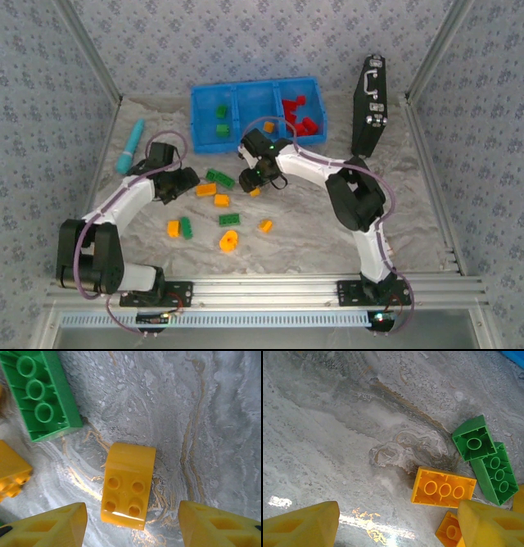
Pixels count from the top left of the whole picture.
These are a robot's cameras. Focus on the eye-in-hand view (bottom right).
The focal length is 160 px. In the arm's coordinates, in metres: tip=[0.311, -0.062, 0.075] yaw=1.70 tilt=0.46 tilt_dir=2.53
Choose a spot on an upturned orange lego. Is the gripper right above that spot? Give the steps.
Upturned orange lego: at (443, 486)
Spot straight below the gripper: (377, 479)
Error right in the picture: about 0.061 m
Error up in the picture: about -0.008 m
Picture right, in the arm's axes = (cos(yaw), sin(yaw)) = (cos(1.70), sin(1.70)) = (-0.129, 0.992)
Picture up, in the arm's axes = (-sin(yaw), cos(yaw)) = (-0.992, -0.129)
Move = error right * picture right + error up * picture up = 0.061 * (-0.129, 0.992) + (-0.008) * (-0.992, -0.129) = (0.000, 0.062) m
Goal = tip + move = (0.311, -0.062) + (0.000, 0.062) = (0.311, 0.000) m
Length of the move = sqrt(0.000^2 + 0.062^2) = 0.062 m
Lined up (within 0.02 m)? 0.062 >= 0.02, so no
